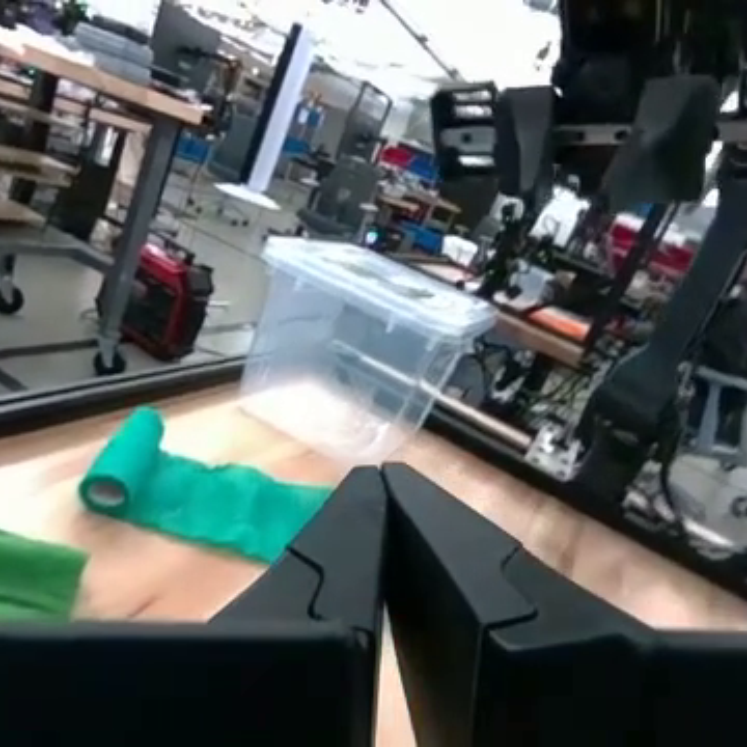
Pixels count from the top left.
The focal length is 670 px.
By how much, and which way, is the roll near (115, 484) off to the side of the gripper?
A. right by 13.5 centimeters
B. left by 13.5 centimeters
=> B
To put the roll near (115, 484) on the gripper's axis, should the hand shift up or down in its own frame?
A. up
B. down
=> B
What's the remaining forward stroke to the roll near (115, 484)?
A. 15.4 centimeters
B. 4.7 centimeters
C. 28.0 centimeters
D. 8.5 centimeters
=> C
